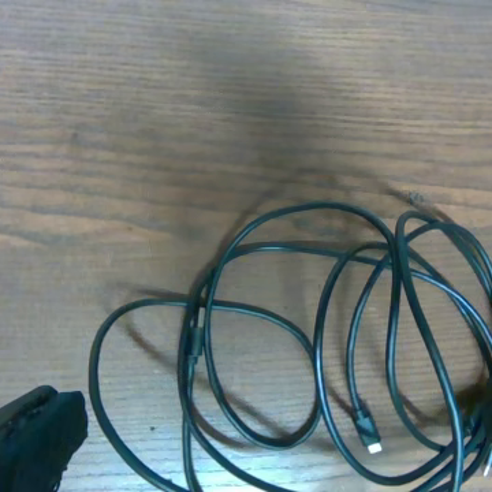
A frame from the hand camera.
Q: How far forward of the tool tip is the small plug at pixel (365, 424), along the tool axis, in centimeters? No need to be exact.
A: The approach depth from the fingertips to the small plug at pixel (365, 424) is about 13cm.
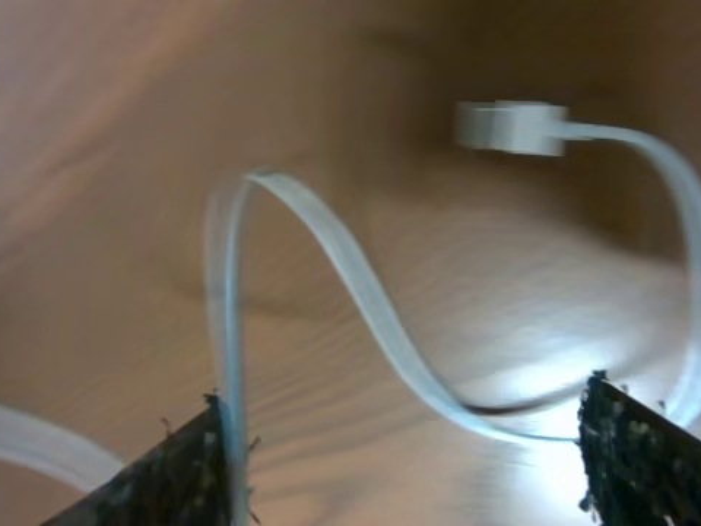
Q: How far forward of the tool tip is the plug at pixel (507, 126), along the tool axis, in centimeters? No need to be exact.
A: The approach depth from the fingertips to the plug at pixel (507, 126) is about 7cm.
